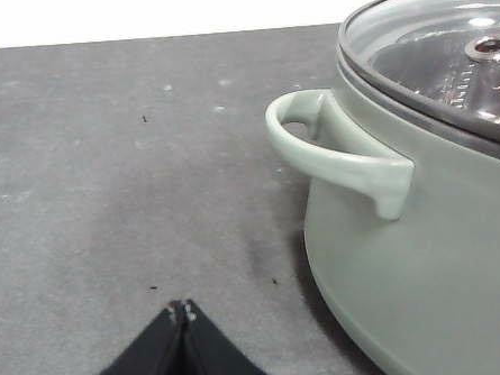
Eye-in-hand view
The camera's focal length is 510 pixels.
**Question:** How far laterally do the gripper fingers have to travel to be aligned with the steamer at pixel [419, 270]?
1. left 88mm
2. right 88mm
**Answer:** 2

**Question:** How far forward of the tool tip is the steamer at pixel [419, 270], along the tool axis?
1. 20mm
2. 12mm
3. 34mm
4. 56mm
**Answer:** 4

